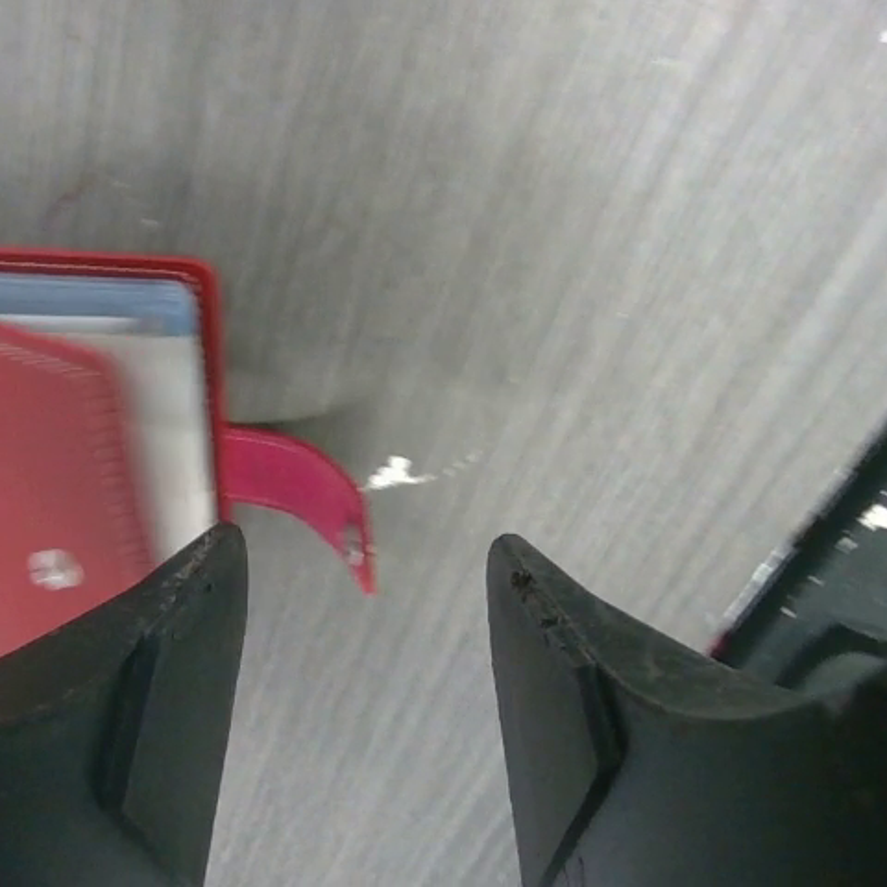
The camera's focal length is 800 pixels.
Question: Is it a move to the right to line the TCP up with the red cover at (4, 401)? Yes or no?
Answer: no

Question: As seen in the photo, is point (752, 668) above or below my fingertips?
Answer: below

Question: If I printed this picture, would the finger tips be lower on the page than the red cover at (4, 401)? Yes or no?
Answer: yes

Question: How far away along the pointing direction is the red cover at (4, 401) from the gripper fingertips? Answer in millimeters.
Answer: 14 millimeters

